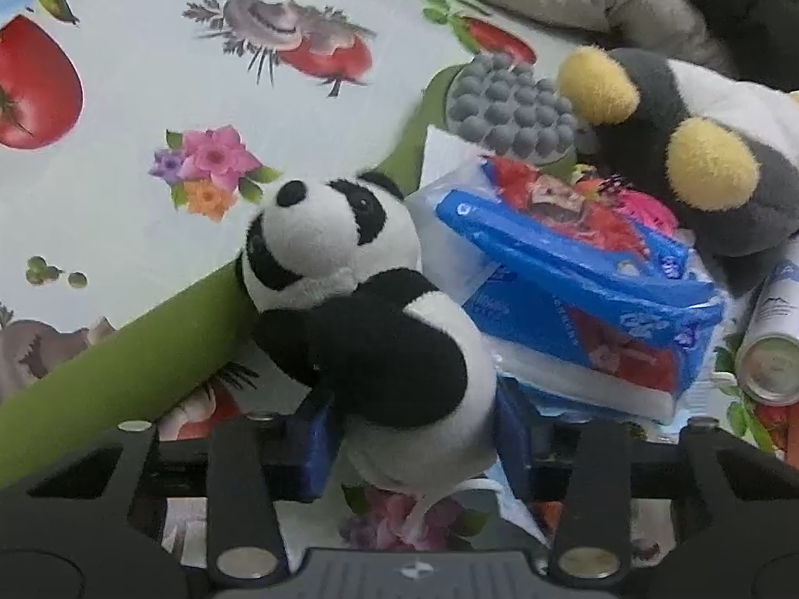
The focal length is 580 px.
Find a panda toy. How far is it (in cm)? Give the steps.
Pixel: (328, 268)
Edges: (295, 379), (443, 294)
Size in the image = √((443 − 295)² + (379 − 294)²) = 171 px
Physical size ≈ 5.0 cm
Distance from the camera = focal length × physical size / size in the image = 580 × 5.0 / 171 = 17.0 cm
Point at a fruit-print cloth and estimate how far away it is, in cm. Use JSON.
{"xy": [87, 162], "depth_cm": 23.1}
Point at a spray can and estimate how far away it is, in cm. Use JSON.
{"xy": [780, 351], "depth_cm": 32.7}
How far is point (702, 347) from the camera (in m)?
0.225
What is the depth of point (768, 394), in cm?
33.8
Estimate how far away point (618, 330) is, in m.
0.223
